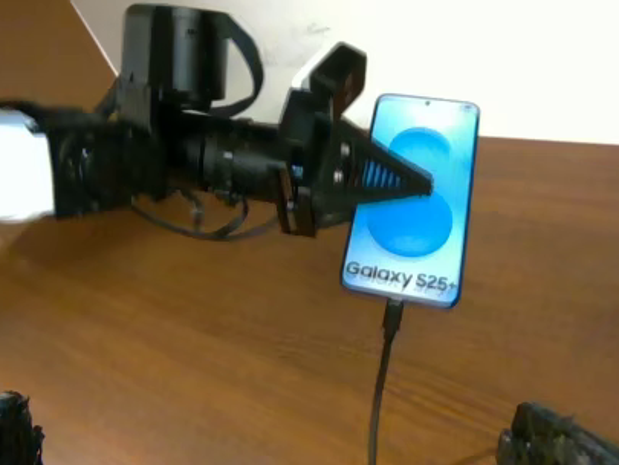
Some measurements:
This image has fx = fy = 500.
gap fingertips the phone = 252 mm
